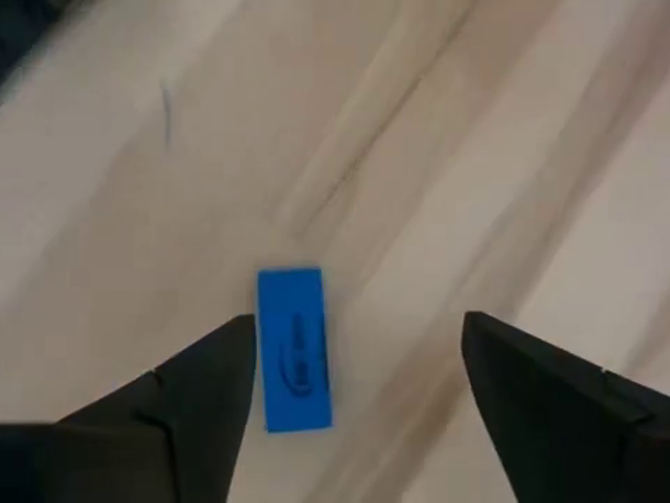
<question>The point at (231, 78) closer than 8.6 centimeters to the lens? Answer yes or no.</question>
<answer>no</answer>
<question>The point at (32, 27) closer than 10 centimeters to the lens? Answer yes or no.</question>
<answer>no</answer>
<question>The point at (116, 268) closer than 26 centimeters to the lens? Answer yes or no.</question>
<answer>yes</answer>
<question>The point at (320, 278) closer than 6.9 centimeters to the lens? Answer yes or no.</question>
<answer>no</answer>
